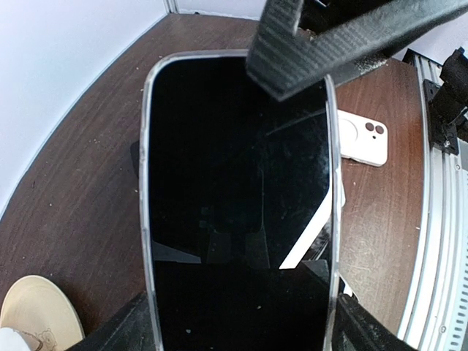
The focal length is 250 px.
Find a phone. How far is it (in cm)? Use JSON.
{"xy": [241, 175], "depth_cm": 8.9}
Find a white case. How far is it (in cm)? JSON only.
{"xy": [363, 135], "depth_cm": 34.2}
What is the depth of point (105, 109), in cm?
43.1
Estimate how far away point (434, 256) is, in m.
0.268
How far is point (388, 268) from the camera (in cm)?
27.2
